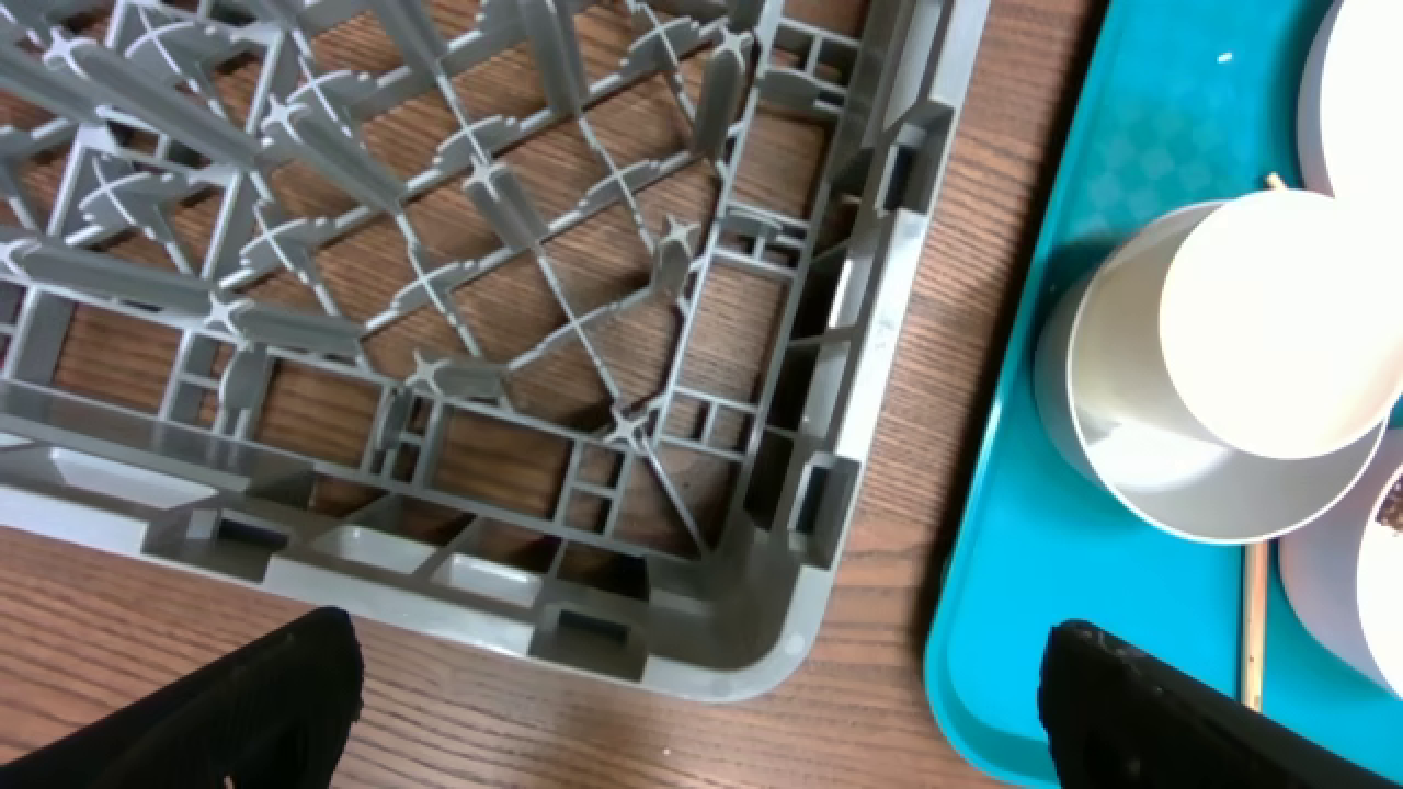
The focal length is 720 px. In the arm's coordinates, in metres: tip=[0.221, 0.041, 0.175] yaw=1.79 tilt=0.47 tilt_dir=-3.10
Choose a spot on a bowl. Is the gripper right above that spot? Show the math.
Bowl: at (1141, 472)
Spot straight below the gripper: (659, 488)
Offset right in the picture ≈ 0.195 m
Offset up in the picture ≈ 0.006 m
Picture right, in the arm's axes = (cos(yaw), sin(yaw)) = (cos(1.79), sin(1.79)) = (-0.217, 0.976)
Picture up, in the arm's axes = (-sin(yaw), cos(yaw)) = (-0.976, -0.217)
Move = offset right * picture right + offset up * picture up = 0.195 * (-0.217, 0.976) + 0.006 * (-0.976, -0.217) = (-0.048, 0.189) m
Target = tip + move = (0.221, 0.041) + (-0.048, 0.189) = (0.173, 0.230) m
Distance to move = sqrt((-0.048)^2 + 0.189^2) = 0.195 m
Lined up (within 0.02 m)? 0.195 >= 0.02, so no
